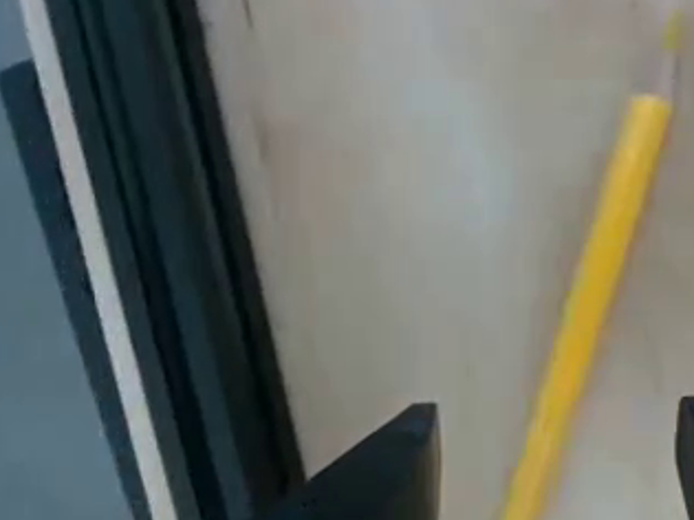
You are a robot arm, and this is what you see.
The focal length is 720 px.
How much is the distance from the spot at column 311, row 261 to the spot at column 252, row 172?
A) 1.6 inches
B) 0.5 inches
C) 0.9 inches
C
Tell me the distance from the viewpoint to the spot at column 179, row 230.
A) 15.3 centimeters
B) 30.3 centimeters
A
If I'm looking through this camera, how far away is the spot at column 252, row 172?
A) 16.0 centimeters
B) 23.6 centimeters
A
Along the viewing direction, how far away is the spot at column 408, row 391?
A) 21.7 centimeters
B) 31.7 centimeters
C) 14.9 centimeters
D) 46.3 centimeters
C
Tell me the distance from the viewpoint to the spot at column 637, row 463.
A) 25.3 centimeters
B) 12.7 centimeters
B
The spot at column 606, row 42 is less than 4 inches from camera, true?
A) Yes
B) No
B
